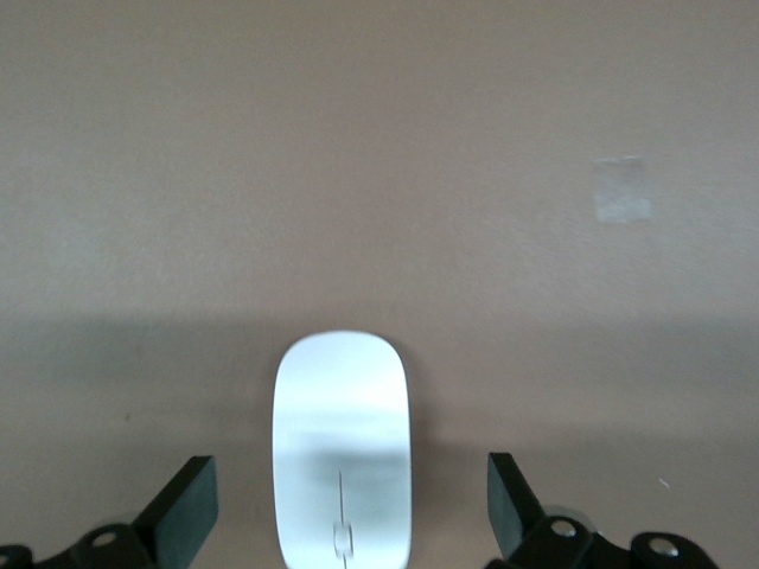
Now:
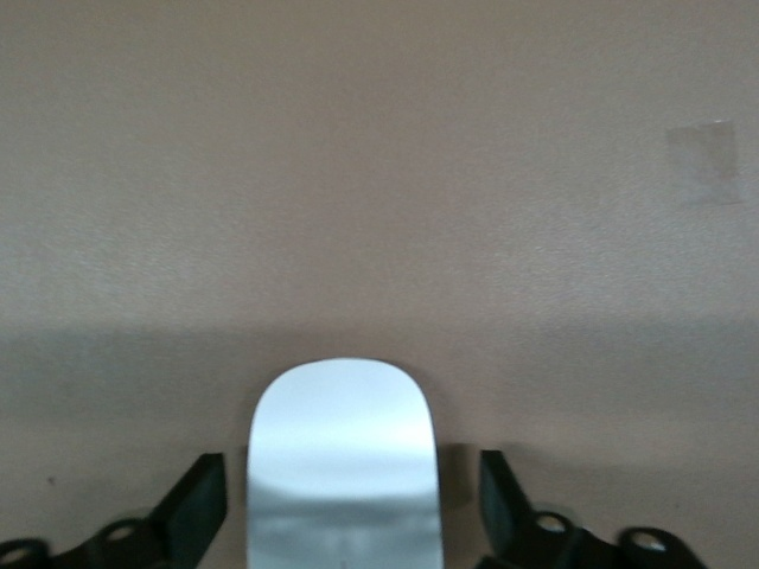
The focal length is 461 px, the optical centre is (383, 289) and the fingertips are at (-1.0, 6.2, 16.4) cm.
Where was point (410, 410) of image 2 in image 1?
[392, 374]
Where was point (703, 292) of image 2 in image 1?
[617, 287]
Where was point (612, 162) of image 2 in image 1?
[550, 186]
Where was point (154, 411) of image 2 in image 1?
[201, 371]
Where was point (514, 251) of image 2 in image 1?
[473, 254]
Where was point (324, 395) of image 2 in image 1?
[328, 359]
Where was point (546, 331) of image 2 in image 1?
[497, 315]
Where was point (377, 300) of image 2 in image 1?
[368, 288]
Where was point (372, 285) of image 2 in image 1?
[365, 276]
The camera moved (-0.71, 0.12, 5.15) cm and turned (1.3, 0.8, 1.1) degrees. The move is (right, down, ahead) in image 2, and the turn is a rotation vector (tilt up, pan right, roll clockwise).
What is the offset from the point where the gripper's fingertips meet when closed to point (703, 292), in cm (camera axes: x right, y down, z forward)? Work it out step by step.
In image 1: (617, 287)
Lens distortion: small
Without the rotation = (617, 287) rotated by (-1.3, -0.8, -1.1) degrees = (609, 293)
Disparity in x = 609 - 703 = -94 px
Pixels from centre = 609 - 383 = 226 px
Depth = (focal length × move right - pixels from centre × move ahead) / disparity = (461 × (-0.71) - 226 × 5.15) / (-94) = (-327.31 - 1163.9) / (-94) = -1491.21 / (-94) = 15.9 cm
Right of the camera ≈ 11.2 cm
Down from the camera ≈ 0.1 cm
From the fingertips = (right, down, depth) - fingertips = (11.2, 0.1, 15.9) - (-1.0, 6.2, 16.4) = (12.2, -6.1, -0.5) cm
Would the fingertips close on that exact spot? no
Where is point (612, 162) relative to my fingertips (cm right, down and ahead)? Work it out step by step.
In image 1: (550, 186)
Lens distortion: small
Without the rotation = (550, 186) rotated by (-1.3, -0.8, -1.1) degrees = (540, 194)
Disparity in x = 540 - 612 = -72 px
Pixels from centre = 540 - 383 = 157 px
Depth = (focal length × move right - pixels from centre × move ahead) / disparity = (461 × (-0.71) - 157 × 5.15) / (-72) = (-327.31 - 808.55) / (-72) = -1135.86 / (-72) = 15.8 cm
Right of the camera = (x - centre x) × depth / focal length = (612 - 383) × 15.8 / 461 = 7.8 cm
Down from the camera = (y - centre y) × depth / focal length = (162 - 289) × 15.8 / 461 = -4.4 cm
From the fingertips = (right, down, depth) - fingertips = (7.8, -4.4, 15.8) - (-1.0, 6.2, 16.4) = (8.8, -10.6, -0.6) cm
Would the fingertips close on that exact spot? no
